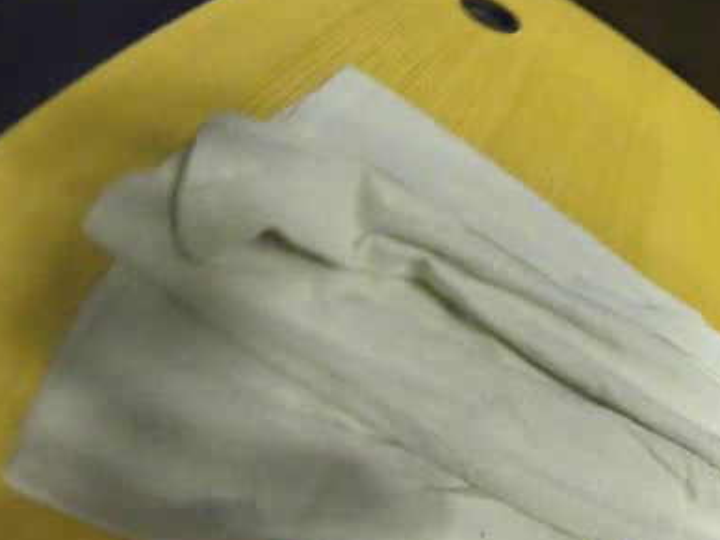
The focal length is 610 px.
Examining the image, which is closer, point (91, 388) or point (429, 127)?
point (91, 388)

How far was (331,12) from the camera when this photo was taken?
35.5 cm

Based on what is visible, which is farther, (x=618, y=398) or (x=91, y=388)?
(x=618, y=398)

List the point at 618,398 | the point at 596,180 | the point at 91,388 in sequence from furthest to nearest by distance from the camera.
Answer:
the point at 596,180, the point at 618,398, the point at 91,388

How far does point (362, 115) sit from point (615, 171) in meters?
0.180

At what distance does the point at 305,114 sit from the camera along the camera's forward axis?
11.28 inches

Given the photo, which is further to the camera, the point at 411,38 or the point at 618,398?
the point at 411,38

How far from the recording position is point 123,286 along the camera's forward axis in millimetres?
209

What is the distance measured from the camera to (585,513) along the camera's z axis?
216mm

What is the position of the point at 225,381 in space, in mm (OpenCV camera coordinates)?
(-49, 44, 203)

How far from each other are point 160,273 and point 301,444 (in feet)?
0.285

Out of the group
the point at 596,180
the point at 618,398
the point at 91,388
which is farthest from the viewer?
the point at 596,180

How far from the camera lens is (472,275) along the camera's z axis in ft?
0.876

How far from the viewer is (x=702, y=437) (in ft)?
0.843

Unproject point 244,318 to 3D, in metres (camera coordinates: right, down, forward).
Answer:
(-0.043, 0.020, 0.213)

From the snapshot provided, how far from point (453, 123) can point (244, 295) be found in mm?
185

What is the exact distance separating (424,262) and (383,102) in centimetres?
12.2

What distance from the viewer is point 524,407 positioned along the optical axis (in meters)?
0.235

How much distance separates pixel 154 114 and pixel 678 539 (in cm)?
33.4

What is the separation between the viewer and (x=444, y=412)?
22.0 centimetres

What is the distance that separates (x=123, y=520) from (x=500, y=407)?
15.3 cm

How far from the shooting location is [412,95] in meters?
0.333

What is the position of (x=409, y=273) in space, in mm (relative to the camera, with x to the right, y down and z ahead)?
(21, 2, 249)
